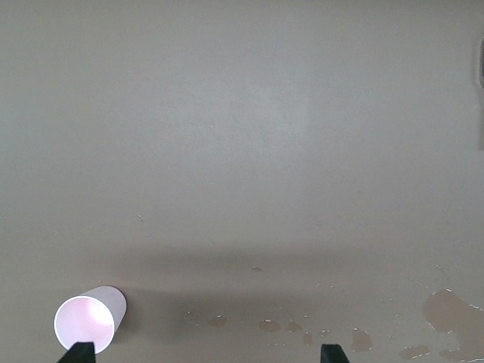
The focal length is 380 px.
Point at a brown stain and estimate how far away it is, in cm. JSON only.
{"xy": [449, 314], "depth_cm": 54.5}
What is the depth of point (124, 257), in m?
0.549
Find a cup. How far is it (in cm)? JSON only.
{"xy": [88, 317], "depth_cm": 53.2}
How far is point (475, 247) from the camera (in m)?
0.536
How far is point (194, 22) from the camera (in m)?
0.517
